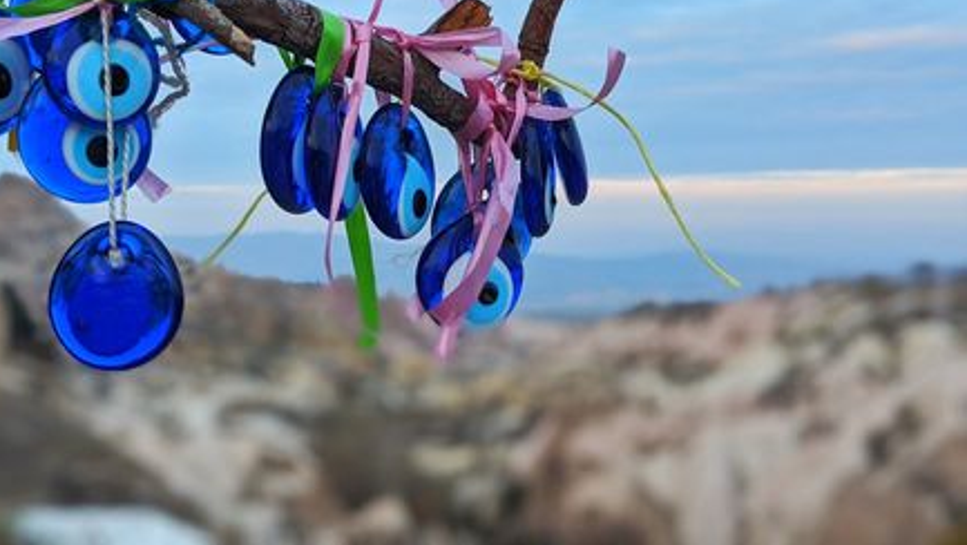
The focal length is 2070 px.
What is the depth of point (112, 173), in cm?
77.3
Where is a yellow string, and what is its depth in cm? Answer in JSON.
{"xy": [642, 150], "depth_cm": 90.0}
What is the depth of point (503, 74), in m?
0.87
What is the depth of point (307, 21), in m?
0.80
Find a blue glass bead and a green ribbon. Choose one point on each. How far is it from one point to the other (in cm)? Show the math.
Blue glass bead: pixel (117, 298), depth ≈ 79.0 cm
Green ribbon: pixel (356, 217), depth ≈ 84.9 cm
Difference across the image ≈ 9.5 cm
Depth difference = 84.9 − 79.0 = 5.9 cm
Distance = √(difference across the image² + depth difference²) = √(9.5² + 5.9²) = 11.2 cm
